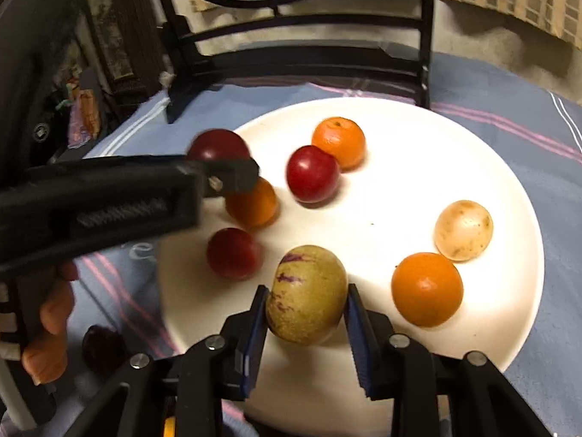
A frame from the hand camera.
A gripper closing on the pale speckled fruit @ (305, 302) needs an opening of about 0.030 m.
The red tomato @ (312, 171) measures 0.036 m across.
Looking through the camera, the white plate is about 0.194 m away.
